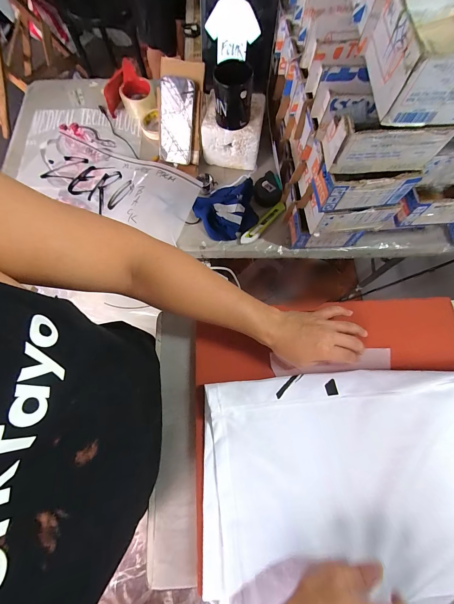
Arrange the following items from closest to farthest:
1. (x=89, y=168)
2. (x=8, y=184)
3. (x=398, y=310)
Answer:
1. (x=8, y=184)
2. (x=398, y=310)
3. (x=89, y=168)

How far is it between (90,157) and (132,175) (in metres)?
0.164

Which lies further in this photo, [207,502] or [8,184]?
[207,502]

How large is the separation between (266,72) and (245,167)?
24.0cm

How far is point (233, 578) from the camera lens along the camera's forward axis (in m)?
0.347

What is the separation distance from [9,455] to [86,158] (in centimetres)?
81.4

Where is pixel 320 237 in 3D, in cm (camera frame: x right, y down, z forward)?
(21.2, -14.5, 58.6)

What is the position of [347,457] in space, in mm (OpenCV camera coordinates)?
(178, 230, 382)

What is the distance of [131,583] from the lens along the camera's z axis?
106.4 centimetres

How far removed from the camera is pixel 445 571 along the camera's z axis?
34.1cm

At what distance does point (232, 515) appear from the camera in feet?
1.207

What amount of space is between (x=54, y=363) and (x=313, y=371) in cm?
36.5

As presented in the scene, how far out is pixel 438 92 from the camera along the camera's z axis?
0.981ft

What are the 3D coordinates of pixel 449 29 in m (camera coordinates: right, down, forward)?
(0.279, -0.343, 0.324)

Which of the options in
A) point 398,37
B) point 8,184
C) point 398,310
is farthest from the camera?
point 398,310

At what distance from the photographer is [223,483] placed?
14.89 inches

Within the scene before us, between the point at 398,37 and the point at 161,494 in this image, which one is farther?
the point at 161,494

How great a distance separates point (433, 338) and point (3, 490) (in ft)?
1.879

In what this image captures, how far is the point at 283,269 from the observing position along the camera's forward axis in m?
1.552

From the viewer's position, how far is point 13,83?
1.509 m

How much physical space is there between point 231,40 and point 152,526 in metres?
0.953

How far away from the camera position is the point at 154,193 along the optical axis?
65.0cm
